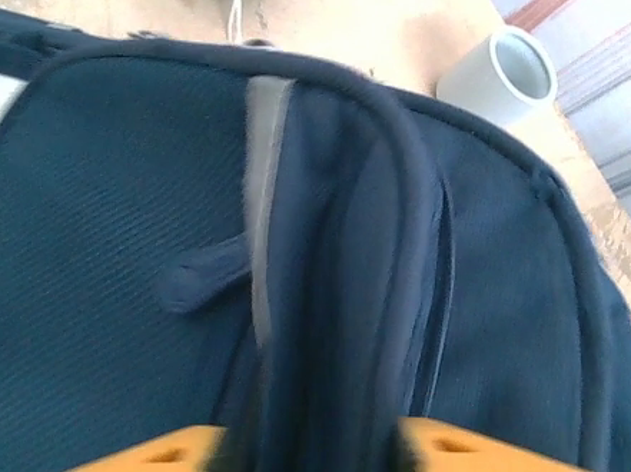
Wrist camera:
- For this image, determine the depth of the spot at (63, 458).
- around 124 mm
- distance camera the spot at (431, 35)
- around 535 mm
- In this picture, how far from the camera is the spot at (630, 238)?
- around 589 mm
- Along the viewing direction, how far away is the spot at (371, 29)?
- around 496 mm
- Can you tell if the spot at (508, 69) is more than 1000 mm away from the camera? True or false?
- false
- Could you estimate how far the spot at (591, 228) is from the camera?
- around 561 mm
- Need depth of the spot at (349, 9) from the camera.
- around 491 mm
